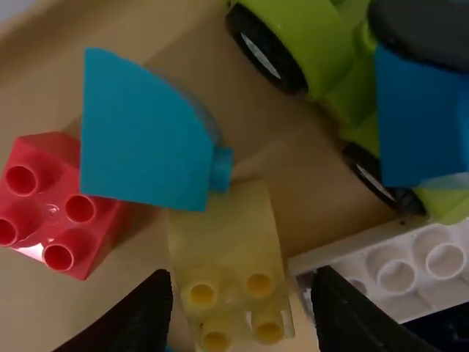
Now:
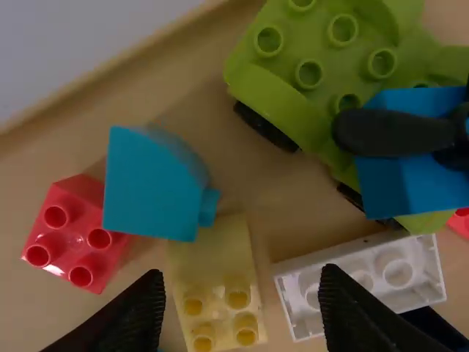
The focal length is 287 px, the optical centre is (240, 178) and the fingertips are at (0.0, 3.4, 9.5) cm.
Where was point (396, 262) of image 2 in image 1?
[441, 247]
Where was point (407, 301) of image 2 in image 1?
[456, 294]
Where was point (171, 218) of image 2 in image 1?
[171, 178]
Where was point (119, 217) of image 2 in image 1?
[102, 177]
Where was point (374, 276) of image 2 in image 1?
[414, 266]
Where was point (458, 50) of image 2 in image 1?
out of view
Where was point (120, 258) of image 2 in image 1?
[109, 235]
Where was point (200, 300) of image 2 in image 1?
[210, 287]
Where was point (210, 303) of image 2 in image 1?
[224, 290]
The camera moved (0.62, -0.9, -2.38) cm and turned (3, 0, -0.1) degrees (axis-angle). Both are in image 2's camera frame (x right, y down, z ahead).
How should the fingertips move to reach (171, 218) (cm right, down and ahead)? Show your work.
In image 1: (171, 178)
Lens distortion: small
Without the rotation = (171, 178) rotated by (-3, 0, 0.1) degrees = (171, 193)
Shift in y = 193 − 218 = -25 px
Pixels from centre = 193 − 178 = 15 px
Depth = (focal length × move down − pixels from centre × move ahead) / shift = (287 × (-0.9) − 15 × (-2.38)) / (-25) = (-258.3 − (-35.7)) / (-25) = -222.6 / (-25) = 8.9 cm
Right of the camera = (x − centre x) × depth / focal length = (171 − 240) × 8.9 / 287 = -2.1 cm
Down from the camera = (y − centre y) × depth / focal length = (218 − 178) × 8.9 / 287 = 1.2 cm
Offset = (right, down, depth) − fingertips = (-2.1, 1.2, 8.9) − (0.0, 3.4, 9.5) = (-2.1, -2.2, -0.6) cm
Between the fingers? no
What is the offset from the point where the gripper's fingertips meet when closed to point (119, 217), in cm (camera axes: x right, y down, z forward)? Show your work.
In image 1: (102, 177)
Lens distortion: small
Without the rotation = (102, 177) rotated by (-3, 0, 0.1) degrees = (102, 192)
Shift in y = 192 − 217 = -25 px
Pixels from centre = 192 − 178 = 14 px
Depth = (focal length × move down − pixels from centre × move ahead) / shift = (287 × (-0.9) − 14 × (-2.38)) / (-25) = (-258.3 − (-33.32)) / (-25) = -224.98 / (-25) = 9.0 cm
Right of the camera = (x − centre x) × depth / focal length = (119 − 240) × 9.0 / 287 = -3.8 cm
Down from the camera = (y − centre y) × depth / focal length = (217 − 178) × 9.0 / 287 = 1.2 cm
Offset = (right, down, depth) − fingertips = (-3.8, 1.2, 9.0) − (0.0, 3.4, 9.5) = (-3.8, -2.2, -0.5) cm
Between the fingers? no
